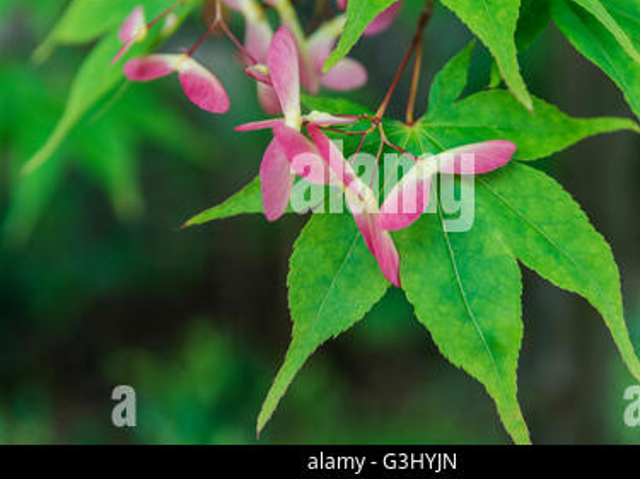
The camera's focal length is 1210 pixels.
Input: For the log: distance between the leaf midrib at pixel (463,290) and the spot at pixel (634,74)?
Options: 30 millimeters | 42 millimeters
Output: 42 millimeters
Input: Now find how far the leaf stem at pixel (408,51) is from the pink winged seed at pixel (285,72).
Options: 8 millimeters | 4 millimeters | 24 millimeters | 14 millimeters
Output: 24 millimeters
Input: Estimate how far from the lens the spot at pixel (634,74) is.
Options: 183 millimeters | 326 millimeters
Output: 183 millimeters
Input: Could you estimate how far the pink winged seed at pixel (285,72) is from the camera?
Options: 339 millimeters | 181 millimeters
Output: 181 millimeters
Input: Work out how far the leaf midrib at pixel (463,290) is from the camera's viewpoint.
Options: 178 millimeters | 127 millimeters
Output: 178 millimeters
